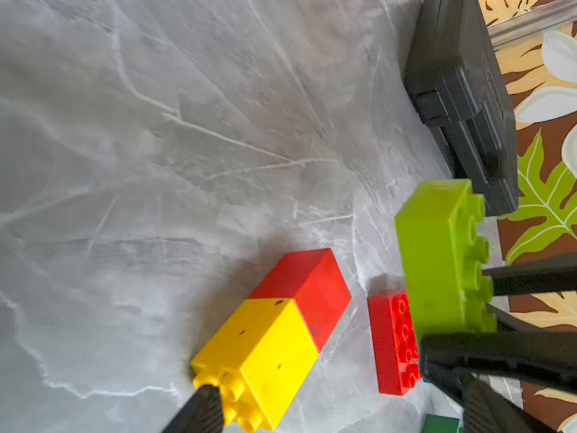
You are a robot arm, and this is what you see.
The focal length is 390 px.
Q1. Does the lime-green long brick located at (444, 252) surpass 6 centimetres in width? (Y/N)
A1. N

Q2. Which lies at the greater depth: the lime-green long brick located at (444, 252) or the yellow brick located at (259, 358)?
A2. The yellow brick

